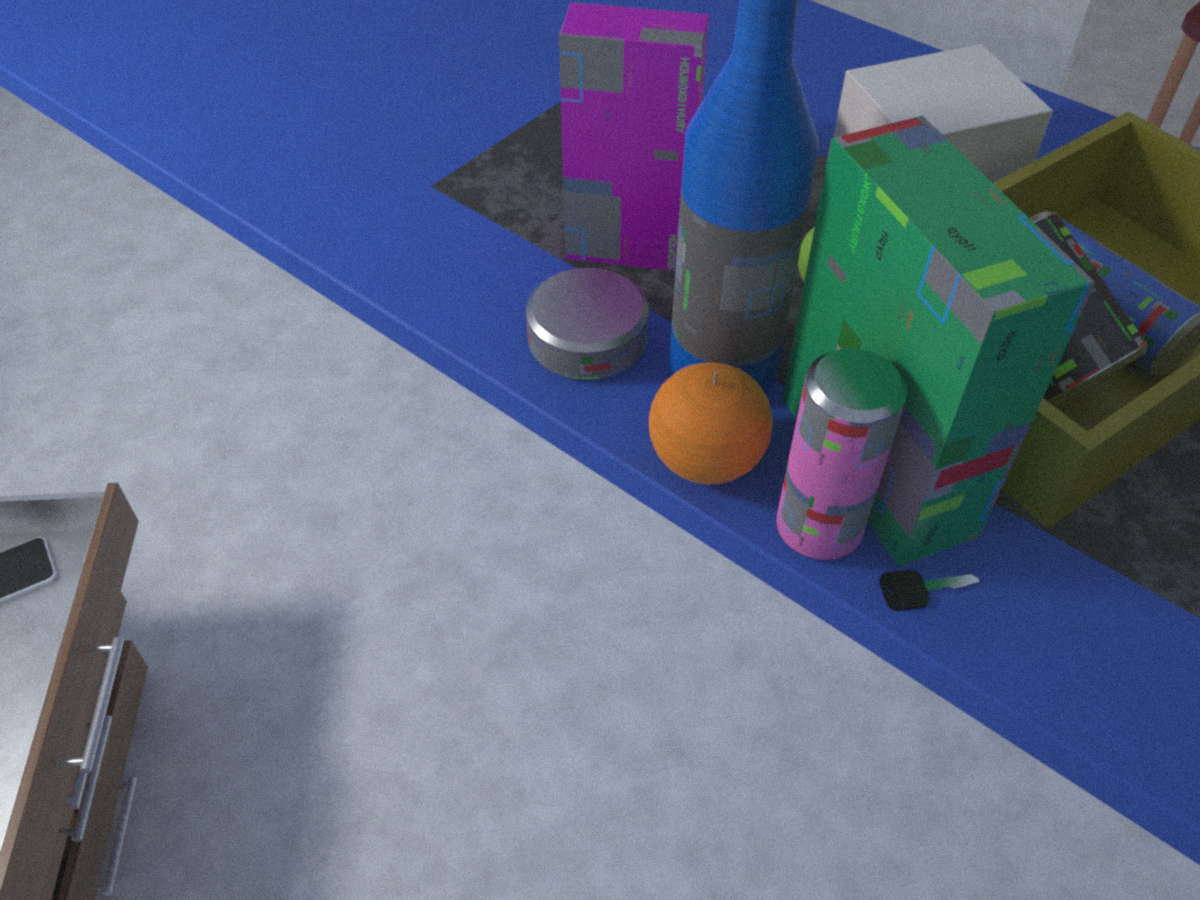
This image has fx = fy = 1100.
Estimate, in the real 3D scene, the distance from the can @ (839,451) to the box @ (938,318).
3.4 inches
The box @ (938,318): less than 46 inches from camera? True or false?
true
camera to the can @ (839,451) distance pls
22.9 inches
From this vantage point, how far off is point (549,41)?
41.1 inches
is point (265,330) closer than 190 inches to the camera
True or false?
true
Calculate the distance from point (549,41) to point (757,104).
20.5 inches
